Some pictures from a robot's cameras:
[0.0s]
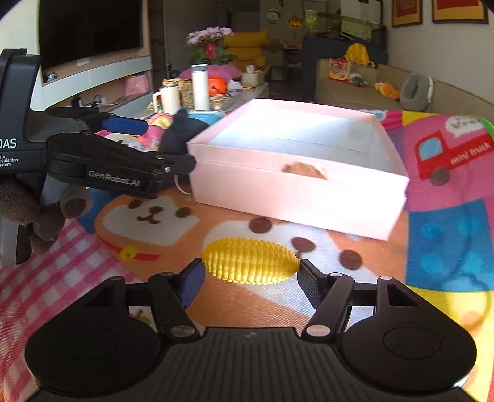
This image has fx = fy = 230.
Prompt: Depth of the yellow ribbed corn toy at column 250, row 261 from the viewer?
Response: 4.9 in.

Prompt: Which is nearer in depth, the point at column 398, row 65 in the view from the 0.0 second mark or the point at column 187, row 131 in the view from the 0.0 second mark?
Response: The point at column 187, row 131 in the view from the 0.0 second mark.

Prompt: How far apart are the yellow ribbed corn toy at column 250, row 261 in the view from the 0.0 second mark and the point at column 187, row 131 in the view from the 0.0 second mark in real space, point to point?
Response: 6.6 in.

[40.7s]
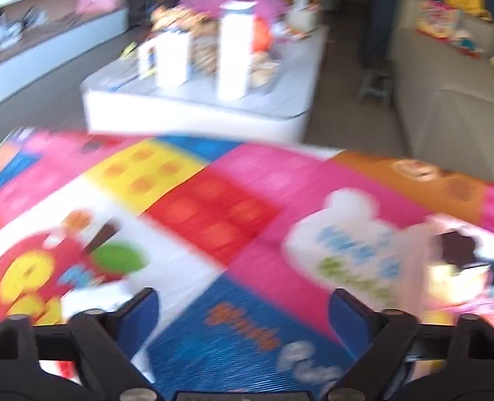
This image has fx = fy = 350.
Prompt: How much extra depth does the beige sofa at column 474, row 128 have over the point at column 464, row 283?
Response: 23.1 in.

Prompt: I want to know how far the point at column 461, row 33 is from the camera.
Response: 58.3 in.

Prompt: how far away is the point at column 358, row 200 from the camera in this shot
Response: 13.6 in.

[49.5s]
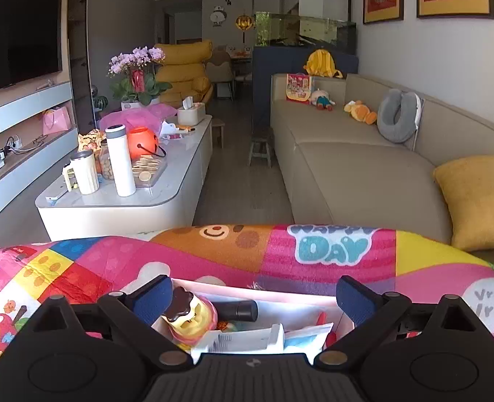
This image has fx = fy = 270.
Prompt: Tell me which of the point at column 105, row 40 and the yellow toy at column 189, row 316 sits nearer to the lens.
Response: The yellow toy at column 189, row 316.

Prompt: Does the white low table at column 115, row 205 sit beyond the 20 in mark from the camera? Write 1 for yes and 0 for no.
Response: 1

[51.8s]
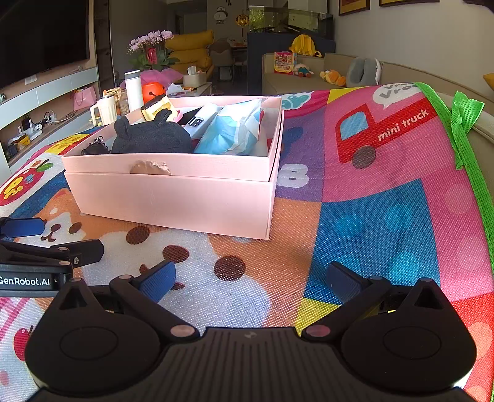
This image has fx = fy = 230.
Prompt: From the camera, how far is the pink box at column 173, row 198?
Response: 6.3 in.

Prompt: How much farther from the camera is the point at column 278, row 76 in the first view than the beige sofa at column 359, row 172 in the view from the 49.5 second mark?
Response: 106.1 in.

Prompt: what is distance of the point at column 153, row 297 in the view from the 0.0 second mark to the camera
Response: 2.8 in.

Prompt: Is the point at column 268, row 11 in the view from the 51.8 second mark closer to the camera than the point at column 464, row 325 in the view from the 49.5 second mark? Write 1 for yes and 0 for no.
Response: 0

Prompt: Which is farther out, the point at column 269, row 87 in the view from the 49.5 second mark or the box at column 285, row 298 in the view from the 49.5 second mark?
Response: The point at column 269, row 87 in the view from the 49.5 second mark.

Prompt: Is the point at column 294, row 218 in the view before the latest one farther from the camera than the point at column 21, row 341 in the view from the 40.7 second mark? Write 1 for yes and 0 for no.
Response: 1

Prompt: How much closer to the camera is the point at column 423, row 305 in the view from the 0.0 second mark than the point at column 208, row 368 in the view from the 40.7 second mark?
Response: 6.0 in.

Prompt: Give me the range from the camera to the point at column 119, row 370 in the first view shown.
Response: 1.4 in.

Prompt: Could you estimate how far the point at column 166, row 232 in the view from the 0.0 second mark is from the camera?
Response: 8.0 in.

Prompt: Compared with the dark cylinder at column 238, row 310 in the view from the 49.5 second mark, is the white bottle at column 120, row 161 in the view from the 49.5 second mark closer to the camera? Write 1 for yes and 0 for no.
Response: 0

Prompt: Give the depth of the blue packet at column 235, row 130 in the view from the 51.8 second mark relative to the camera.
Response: 7.2 in.

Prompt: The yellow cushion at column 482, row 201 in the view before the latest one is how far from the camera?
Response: 18.2 in.

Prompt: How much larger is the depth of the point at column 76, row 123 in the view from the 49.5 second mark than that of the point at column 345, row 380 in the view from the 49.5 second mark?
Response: 93.5 in.

